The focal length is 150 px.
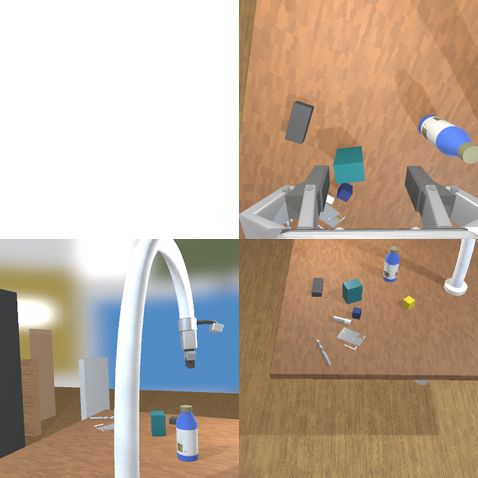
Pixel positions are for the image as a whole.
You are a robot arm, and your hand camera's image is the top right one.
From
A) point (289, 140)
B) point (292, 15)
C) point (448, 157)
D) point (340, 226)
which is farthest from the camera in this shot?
point (340, 226)

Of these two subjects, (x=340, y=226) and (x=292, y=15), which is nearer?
(x=292, y=15)

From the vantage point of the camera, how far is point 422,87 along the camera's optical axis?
33.1 centimetres

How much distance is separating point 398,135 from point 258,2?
386mm

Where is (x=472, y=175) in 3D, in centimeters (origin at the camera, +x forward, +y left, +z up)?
(40.0, -30.6, -15.0)

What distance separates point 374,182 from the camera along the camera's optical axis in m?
0.398

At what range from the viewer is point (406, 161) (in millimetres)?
383

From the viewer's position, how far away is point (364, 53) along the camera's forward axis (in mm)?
309

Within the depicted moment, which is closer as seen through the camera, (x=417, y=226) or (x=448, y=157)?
(x=448, y=157)

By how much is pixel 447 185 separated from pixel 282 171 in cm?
43.6

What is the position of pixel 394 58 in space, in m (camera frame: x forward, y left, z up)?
(0.313, -0.077, 0.126)

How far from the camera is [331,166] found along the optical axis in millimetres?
381

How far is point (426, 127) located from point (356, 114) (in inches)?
6.10

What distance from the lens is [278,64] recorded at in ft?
1.023

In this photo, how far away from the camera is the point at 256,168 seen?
37.8cm

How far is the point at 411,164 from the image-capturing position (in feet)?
1.266

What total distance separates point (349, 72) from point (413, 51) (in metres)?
0.139
